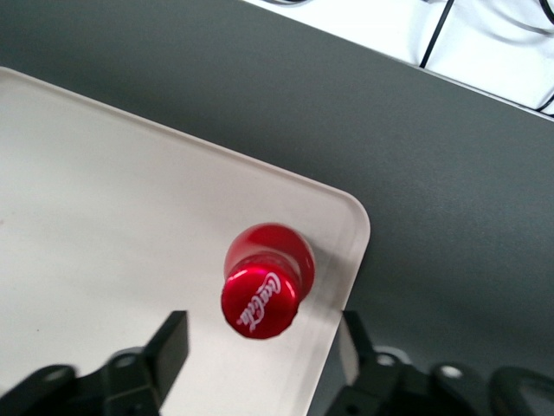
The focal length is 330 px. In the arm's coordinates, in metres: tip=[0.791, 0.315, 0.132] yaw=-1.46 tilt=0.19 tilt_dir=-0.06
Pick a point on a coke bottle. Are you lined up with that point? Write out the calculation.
Coke bottle: at (260, 299)
Where the gripper would land: (266, 278)
Gap right in the image ≈ 0.001 m
Gap up in the image ≈ 0.020 m, after correcting for the viewing angle (in raw pixels, the point is below the landing spot)
Image right, in the arm's axes = (cos(yaw), sin(yaw)) = (cos(-1.46), sin(-1.46)) = (0.111, -0.994)
Image up, in the arm's axes = (-sin(yaw), cos(yaw)) = (0.994, 0.111)
Move = gap right × image right + gap up × image up = 0.001 × (0.111, -0.994) + 0.020 × (0.994, 0.111) = (0.020, 0.001) m
Goal = tip + move = (0.791, 0.315) + (0.020, 0.001) = (0.811, 0.316) m
Length of the move = √(0.020² + 0.001²) = 0.02002 m
Lined up (within 0.02 m)? 0.02002 ≥ 0.02, so no
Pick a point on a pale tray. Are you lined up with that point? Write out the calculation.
Pale tray: at (104, 191)
Where the gripper would land: (266, 278)
Gap right in the image ≈ -0.145 m
Gap up in the image ≈ 0.080 m
Image right, in the arm's axes = (cos(yaw), sin(yaw)) = (cos(-1.46), sin(-1.46)) = (0.111, -0.994)
Image up, in the arm's axes = (-sin(yaw), cos(yaw)) = (0.994, 0.111)
Move = gap right × image right + gap up × image up = -0.145 × (0.111, -0.994) + 0.080 × (0.994, 0.111) = (0.063, 0.153) m
Goal = tip + move = (0.791, 0.315) + (0.063, 0.153) = (0.854, 0.468) m
Length of the move = √(0.063² + 0.153²) = 0.165 m
Lined up (within 0.02 m)? 0.165 ≥ 0.02, so no
